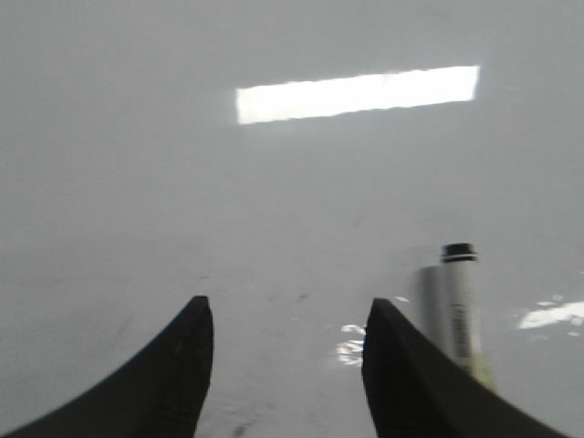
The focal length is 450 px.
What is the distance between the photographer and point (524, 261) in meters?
0.24

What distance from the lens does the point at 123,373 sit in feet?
0.25

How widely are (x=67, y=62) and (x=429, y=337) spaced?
9.11 inches

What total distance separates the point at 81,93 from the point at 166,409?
20.0cm

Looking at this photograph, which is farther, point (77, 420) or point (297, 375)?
point (297, 375)

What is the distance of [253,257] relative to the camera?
22.1 centimetres

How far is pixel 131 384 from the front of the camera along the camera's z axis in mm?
74

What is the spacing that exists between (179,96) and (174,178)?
4.6 centimetres

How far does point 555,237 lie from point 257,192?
0.16 m

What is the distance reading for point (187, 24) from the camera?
0.820 feet

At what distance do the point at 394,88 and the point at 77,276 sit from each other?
0.631 feet

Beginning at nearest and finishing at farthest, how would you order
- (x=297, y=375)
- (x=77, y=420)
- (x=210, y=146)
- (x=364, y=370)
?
(x=77, y=420) → (x=364, y=370) → (x=297, y=375) → (x=210, y=146)

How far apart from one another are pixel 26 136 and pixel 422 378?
21.7 cm

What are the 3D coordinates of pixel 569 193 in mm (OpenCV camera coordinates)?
(157, -4, 257)

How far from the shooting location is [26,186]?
214 millimetres

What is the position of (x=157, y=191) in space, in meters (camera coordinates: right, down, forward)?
(-0.067, -0.005, 0.223)

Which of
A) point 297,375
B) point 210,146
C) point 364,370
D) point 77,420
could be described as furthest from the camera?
point 210,146

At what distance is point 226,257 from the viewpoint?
22.0 cm

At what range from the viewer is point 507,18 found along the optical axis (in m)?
0.28

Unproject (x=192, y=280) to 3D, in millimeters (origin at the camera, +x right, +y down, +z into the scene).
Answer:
(-47, 38, 215)

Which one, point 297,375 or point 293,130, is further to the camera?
point 293,130

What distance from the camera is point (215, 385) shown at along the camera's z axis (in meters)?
0.20

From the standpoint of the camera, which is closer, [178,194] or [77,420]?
[77,420]
